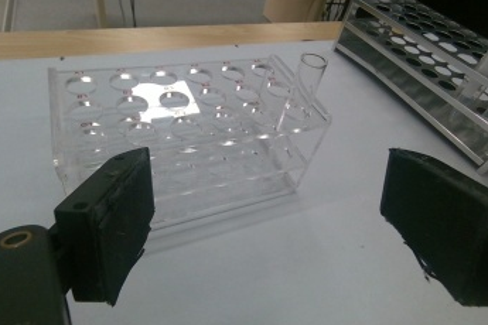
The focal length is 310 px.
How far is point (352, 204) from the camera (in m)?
0.242
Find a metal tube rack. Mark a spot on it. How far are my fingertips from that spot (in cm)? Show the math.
Where the fingertips would meet: pixel (263, 166), depth: about 11.2 cm
Metal tube rack: pixel (399, 44), depth: about 36.6 cm
Forward = object depth - fingertip depth = 36.6 - 11.2 = 25.4 cm
Right of the fingertips: about 18.6 cm
Down from the fingertips: about -14.2 cm
Distance = sqrt(forward^2 + right^2 + down^2) = sqrt(25.4^2 + 18.6^2 + (-14.2)^2) = 34.5 cm
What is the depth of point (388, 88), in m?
0.382
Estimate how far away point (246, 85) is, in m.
0.204
